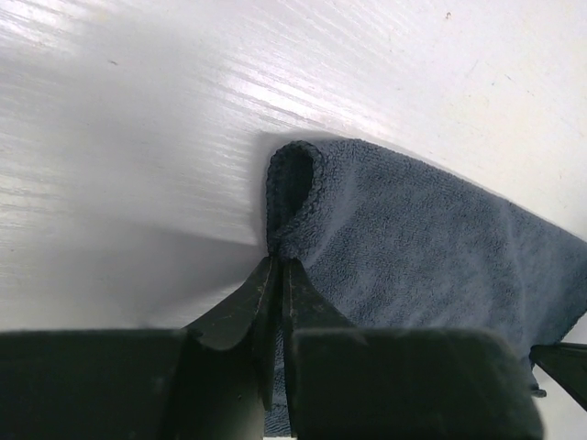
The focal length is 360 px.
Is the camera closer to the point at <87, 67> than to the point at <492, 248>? Yep
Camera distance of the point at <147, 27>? 102 mm
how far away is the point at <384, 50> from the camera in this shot 138 mm
